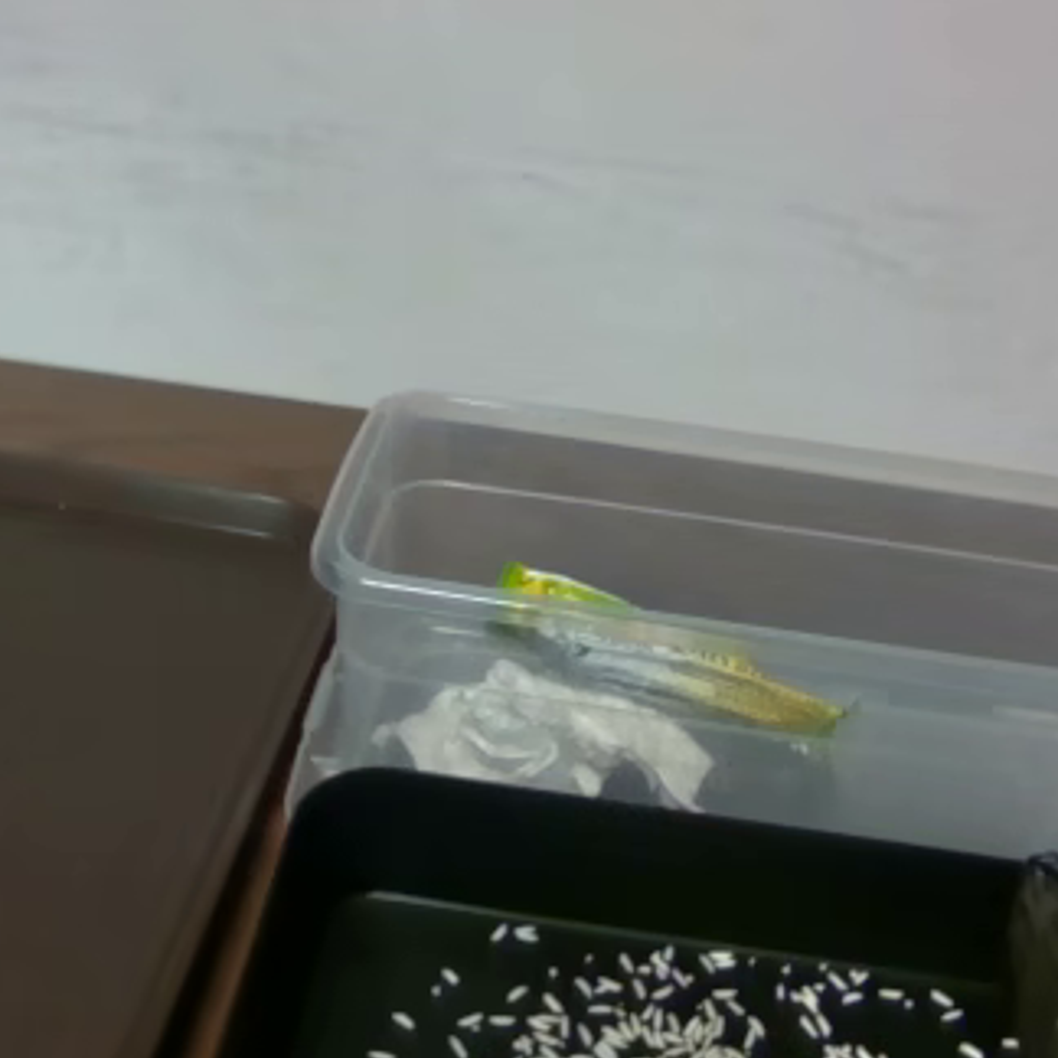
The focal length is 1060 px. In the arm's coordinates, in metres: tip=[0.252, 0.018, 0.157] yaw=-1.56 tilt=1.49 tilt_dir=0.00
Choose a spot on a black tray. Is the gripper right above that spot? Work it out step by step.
Black tray: at (429, 857)
Going straight down, the gripper lands: below the image
Gap right in the image ~ 0.003 m
Gap up in the image ~ 0.161 m
Image right, in the arm's axes = (cos(yaw), sin(yaw)) = (cos(-1.56), sin(-1.56)) = (0.011, -1.000)
Image up, in the arm's axes = (-sin(yaw), cos(yaw)) = (1.000, 0.011)
Move = gap right * image right + gap up * image up = 0.003 * (0.011, -1.000) + 0.161 * (1.000, 0.011) = (0.161, -0.001) m
Goal = tip + move = (0.252, 0.018) + (0.161, -0.001) = (0.413, 0.017) m
Distance to move = sqrt(0.161**2 + (-0.001)**2) = 0.161 m
Lined up (within 0.02 m)? 0.161 >= 0.02, so no
